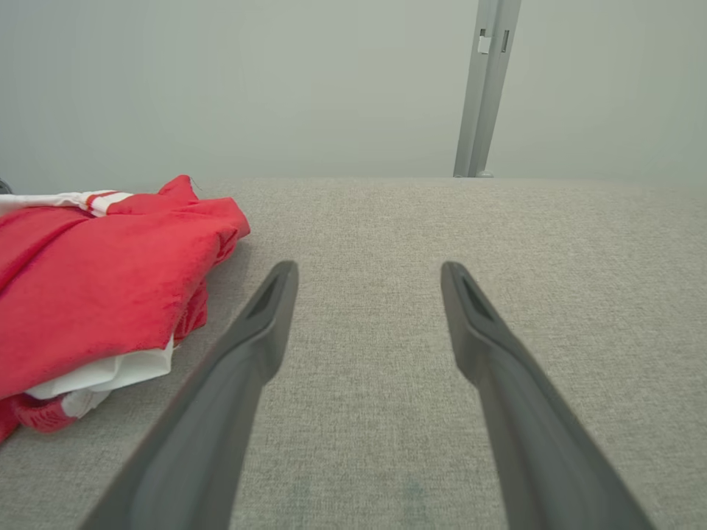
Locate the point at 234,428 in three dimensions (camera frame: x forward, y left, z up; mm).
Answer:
(69, 23, -31)

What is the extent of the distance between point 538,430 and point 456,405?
13.7 centimetres

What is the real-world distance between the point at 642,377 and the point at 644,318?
52 mm

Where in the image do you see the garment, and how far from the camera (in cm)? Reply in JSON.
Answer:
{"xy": [57, 308], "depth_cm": 15.8}

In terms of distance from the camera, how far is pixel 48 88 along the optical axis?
63.3 centimetres

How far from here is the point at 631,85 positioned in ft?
2.052

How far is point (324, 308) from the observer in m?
0.241

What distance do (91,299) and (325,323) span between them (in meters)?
0.125

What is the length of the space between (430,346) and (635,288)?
0.160 m

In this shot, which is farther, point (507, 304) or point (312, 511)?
point (507, 304)

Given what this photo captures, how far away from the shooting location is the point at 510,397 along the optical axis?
6.7cm

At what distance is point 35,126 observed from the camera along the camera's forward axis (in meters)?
0.676

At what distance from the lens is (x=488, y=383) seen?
0.074m

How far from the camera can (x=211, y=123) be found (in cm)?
67.0

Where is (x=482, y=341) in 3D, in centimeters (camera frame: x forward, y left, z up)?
(7.7, -2.8, -1.6)

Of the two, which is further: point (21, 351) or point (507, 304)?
point (507, 304)

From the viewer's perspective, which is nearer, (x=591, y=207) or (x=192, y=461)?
(x=192, y=461)

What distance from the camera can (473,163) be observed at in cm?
72.5
